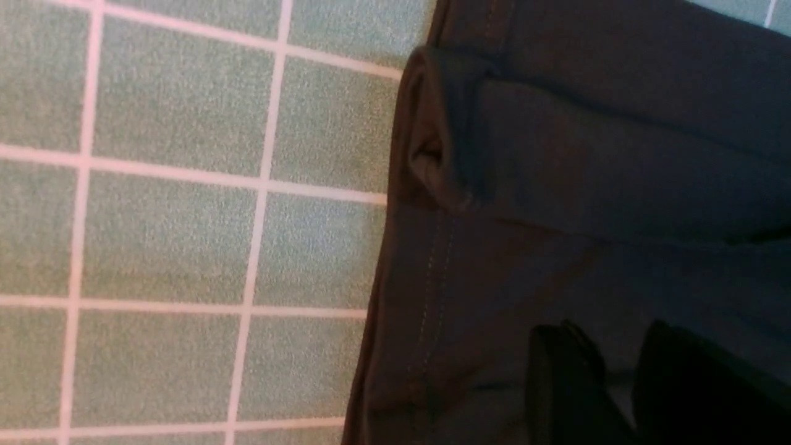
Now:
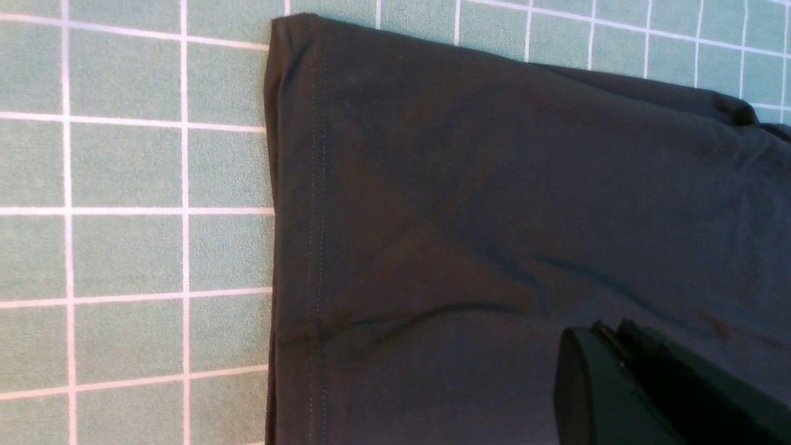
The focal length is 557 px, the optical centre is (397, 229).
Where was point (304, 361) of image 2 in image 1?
[395, 421]
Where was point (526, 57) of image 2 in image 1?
[755, 23]
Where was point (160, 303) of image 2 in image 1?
[209, 318]
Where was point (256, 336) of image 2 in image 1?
[335, 377]
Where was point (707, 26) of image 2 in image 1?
out of view
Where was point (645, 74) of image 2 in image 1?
out of view
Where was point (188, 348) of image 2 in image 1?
[239, 386]
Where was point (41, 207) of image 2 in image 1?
[43, 153]
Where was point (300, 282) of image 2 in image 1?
[408, 309]
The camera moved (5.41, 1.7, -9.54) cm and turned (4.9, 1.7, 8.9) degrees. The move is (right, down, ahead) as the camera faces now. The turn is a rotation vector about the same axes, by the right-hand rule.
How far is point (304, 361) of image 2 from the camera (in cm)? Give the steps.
Match in image 1: (395, 421)
Lens distortion: small
With the camera's turn undone = (395, 421) rotated by (-4.9, -1.7, -8.9) degrees = (413, 475)
Parallax in y = 475 - 361 = 114 px
Pixels from centre = 475 - 229 = 246 px
Depth = (focal length · move down - pixels from centre · move ahead) / parallax = (557 · 1.7 - 246 · (-9.54)) / 114 = (946.9 - (-2346.84)) / 114 = 3293.74 / 114 = 28.9 cm
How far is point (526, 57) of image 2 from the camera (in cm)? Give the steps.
Match in image 1: (755, 23)
Lens distortion: small
With the camera's turn undone = (755, 23) rotated by (-4.9, -1.7, -8.9) degrees = (691, 30)
Parallax in x = 691 - 526 = 165 px
Pixels from centre = 691 - 397 = 294 px
Depth = (focal length · move right - pixels from centre · move ahead) / parallax = (557 · 5.41 - 294 · (-9.54)) / 165 = (3013.37 - (-2804.76)) / 165 = 5818.13 / 165 = 35.3 cm
